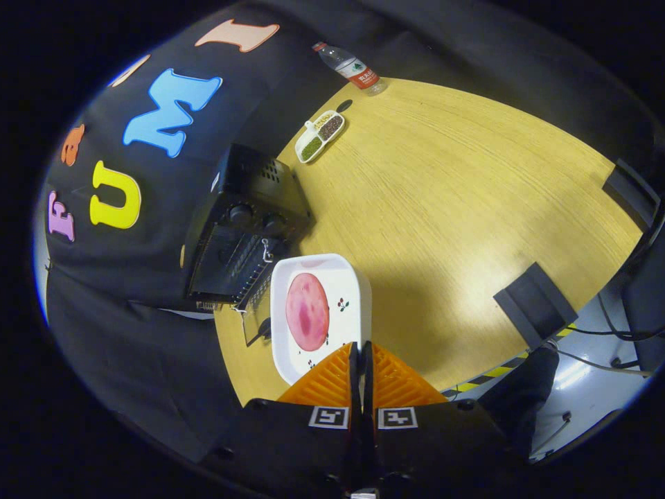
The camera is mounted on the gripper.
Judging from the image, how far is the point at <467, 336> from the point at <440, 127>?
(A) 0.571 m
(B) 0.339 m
B
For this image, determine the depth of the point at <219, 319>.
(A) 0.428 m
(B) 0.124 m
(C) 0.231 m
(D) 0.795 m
D
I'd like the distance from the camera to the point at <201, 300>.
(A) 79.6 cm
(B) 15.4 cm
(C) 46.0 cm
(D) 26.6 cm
C
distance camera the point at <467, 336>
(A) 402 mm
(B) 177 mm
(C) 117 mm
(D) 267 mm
B
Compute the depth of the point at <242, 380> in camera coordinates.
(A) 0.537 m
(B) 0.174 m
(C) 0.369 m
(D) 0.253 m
A
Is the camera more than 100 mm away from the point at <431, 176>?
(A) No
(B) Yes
B
